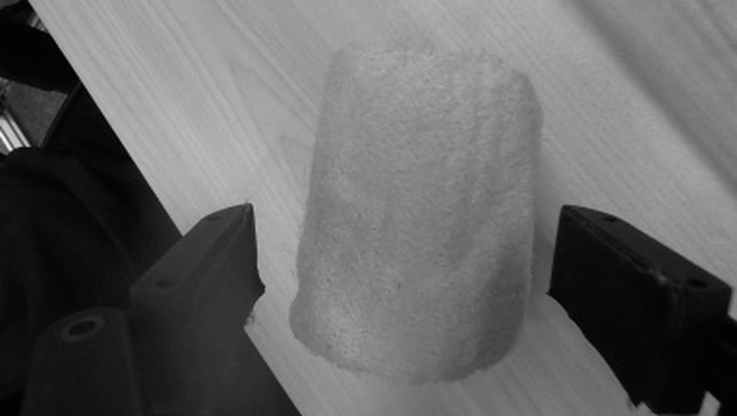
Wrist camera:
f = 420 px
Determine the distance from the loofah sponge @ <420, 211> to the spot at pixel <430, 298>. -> The loofah sponge @ <420, 211> and the spot at pixel <430, 298> are 2.0 cm apart.
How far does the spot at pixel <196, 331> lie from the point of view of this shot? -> In camera coordinates, the spot at pixel <196, 331> has a depth of 6.7 cm.
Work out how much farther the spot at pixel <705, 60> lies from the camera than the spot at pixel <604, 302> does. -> The depth gap between the spot at pixel <604, 302> and the farther spot at pixel <705, 60> is 4.0 cm.
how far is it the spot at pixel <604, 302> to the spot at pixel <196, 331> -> The estimated distance from the spot at pixel <196, 331> to the spot at pixel <604, 302> is 7.5 cm.
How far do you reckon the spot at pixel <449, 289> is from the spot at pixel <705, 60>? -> The spot at pixel <449, 289> and the spot at pixel <705, 60> are 10.4 cm apart.
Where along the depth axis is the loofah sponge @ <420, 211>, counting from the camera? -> The picture puts the loofah sponge @ <420, 211> at a depth of 9.6 cm.
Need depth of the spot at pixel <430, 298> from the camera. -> Judging by eye, the spot at pixel <430, 298> is 9.5 cm from the camera.
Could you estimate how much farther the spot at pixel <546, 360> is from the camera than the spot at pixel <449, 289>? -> The spot at pixel <546, 360> is more remote from the camera than the spot at pixel <449, 289> by 5.0 cm.
